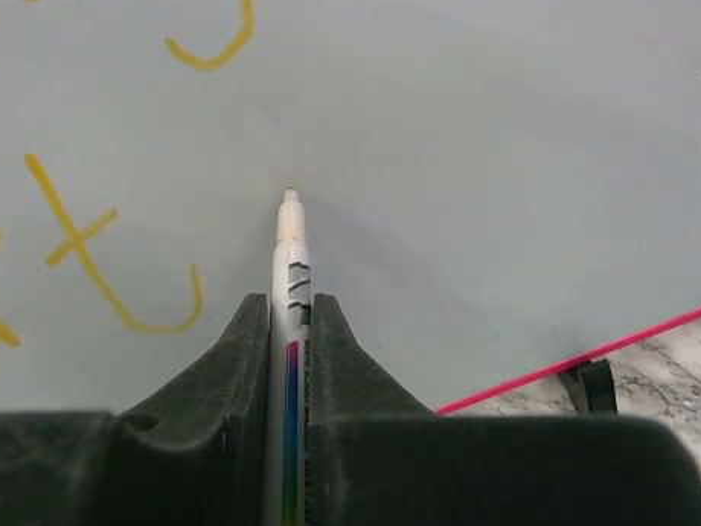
Pick the farther one: the spot at pixel column 384, row 263 or the spot at pixel column 168, row 226. Format: JSON

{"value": "spot at pixel column 384, row 263"}

Find the distance between the spot at pixel column 34, row 195 and the camera. [centimeters] Format: JSON

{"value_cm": 17.1}

Can you tell how far the spot at pixel column 275, row 308 is from the camera, in centimeters? Format: JSON

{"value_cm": 14.1}

From where the camera stands, is the spot at pixel column 233, row 333 or the spot at pixel column 9, row 328 closer? Format: JSON

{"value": "spot at pixel column 233, row 333"}

What is the depth value of the spot at pixel column 584, row 371, in centimeters? Format: JSON

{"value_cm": 26.1}

For the log: distance between the spot at pixel column 275, row 308 and the spot at pixel column 384, row 263, in centimeters? Format: JSON

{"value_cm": 8.3}

